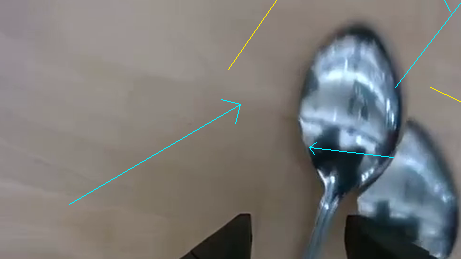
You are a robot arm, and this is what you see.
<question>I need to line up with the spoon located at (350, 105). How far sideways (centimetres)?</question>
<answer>Right 1.5 centimeters</answer>
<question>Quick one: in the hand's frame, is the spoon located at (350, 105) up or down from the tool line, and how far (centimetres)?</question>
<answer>Up 4.1 centimeters</answer>
